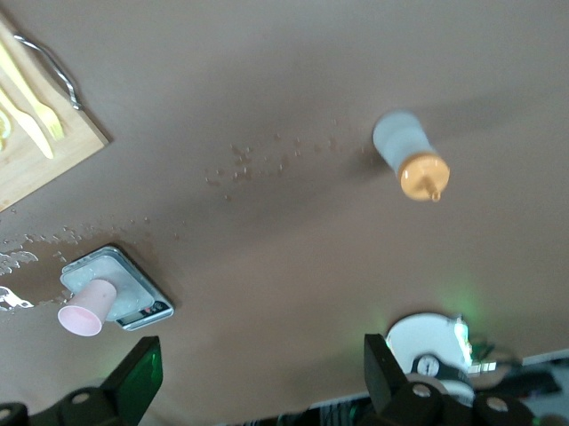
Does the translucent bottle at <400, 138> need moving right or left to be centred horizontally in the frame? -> left
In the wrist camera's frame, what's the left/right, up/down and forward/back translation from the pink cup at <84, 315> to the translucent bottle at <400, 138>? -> 503 mm to the right, 277 mm up and 154 mm back
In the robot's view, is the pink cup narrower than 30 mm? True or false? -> false
